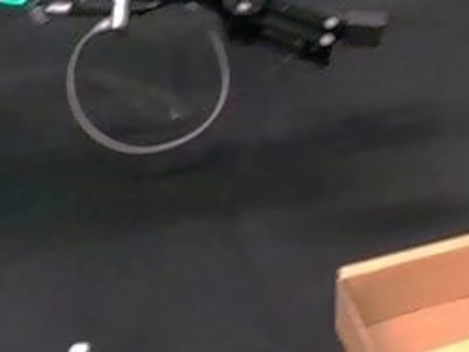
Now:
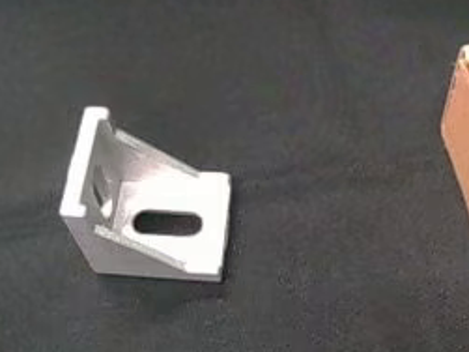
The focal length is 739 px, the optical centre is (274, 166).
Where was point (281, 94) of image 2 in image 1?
[214, 312]
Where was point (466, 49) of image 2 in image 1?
[340, 270]
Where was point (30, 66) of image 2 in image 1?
[18, 310]
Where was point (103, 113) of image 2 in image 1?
[85, 347]
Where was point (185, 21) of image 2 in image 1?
[136, 261]
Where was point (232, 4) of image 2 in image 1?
[171, 244]
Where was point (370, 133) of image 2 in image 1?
[284, 335]
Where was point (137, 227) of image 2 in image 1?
out of view
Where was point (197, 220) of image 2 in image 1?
out of view
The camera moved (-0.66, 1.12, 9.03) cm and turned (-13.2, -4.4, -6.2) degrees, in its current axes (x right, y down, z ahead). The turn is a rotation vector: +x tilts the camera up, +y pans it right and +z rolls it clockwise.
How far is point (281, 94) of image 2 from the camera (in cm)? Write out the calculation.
In image 1: (214, 312)
Lens distortion: small
Without the rotation = (214, 312) rotated by (13.2, 4.4, 6.2) degrees = (266, 136)
Parallax in y = 136 - 94 = 42 px
Pixels from centre = 136 - 166 = -30 px
Depth = (focal length * move down - pixels from centre * move ahead) / parallax = (739 * 1.12 - (-30) * 9.03) / 42 = (827.68 - (-270.9)) / 42 = 1098.58 / 42 = 26.2 cm
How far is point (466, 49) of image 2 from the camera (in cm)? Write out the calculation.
In image 1: (340, 270)
Lens distortion: small
Without the rotation = (340, 270) rotated by (13.2, 4.4, 6.2) degrees = (395, 109)
Parallax in x = 395 - 466 = -71 px
Pixels from centre = 395 - 274 = 121 px
Depth = (focal length * move right - pixels from centre * move ahead) / parallax = (739 * (-0.66) - 121 * 9.03) / (-71) = (-487.74 - 1092.63) / (-71) = -1580.37 / (-71) = 22.3 cm
